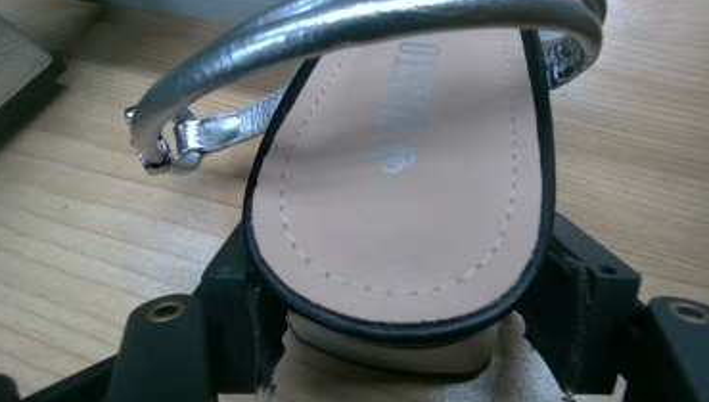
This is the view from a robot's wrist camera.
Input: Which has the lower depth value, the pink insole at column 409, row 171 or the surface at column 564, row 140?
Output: The pink insole at column 409, row 171
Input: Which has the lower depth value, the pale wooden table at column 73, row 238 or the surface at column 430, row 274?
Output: The surface at column 430, row 274
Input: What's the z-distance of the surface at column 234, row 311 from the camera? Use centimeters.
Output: Approximately 6.5 cm
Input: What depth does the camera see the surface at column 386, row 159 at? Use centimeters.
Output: Approximately 6.8 cm
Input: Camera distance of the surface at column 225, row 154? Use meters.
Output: Approximately 0.143 m
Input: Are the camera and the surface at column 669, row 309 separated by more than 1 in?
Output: Yep
